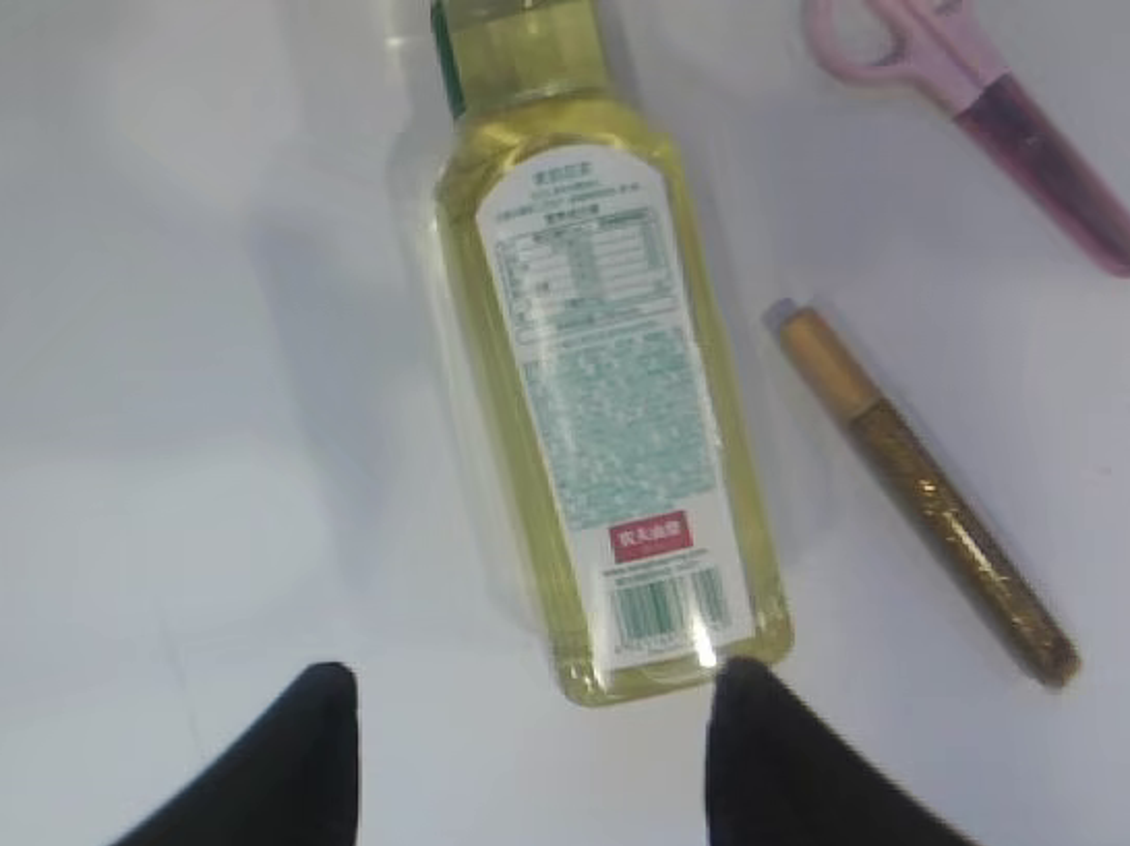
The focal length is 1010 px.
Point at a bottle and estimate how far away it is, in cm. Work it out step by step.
Location: (595, 336)
Opposite edges: (474, 366), (715, 304)
Apparent size = √((715 − 474)² + (366 − 304)²) = 249 px
True size ≈ 5.9 cm
Depth = focal length × true size ÷ apparent size = 1010 × 5.9 ÷ 249 = 23.9 cm
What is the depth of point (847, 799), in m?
0.086
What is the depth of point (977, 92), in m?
0.290
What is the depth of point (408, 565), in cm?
29.3
